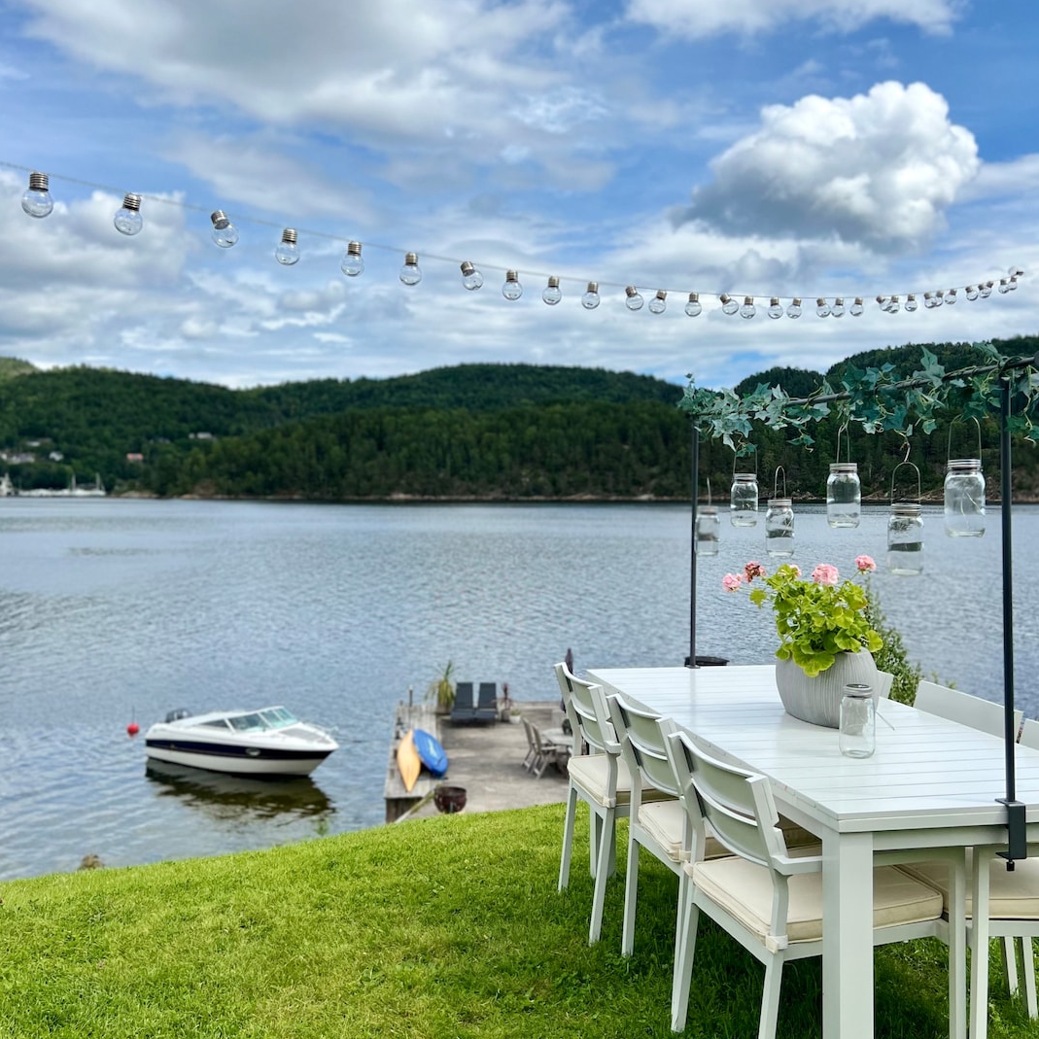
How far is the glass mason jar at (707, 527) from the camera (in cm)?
568.0
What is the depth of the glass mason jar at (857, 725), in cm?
352.0
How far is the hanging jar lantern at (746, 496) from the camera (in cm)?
502.0
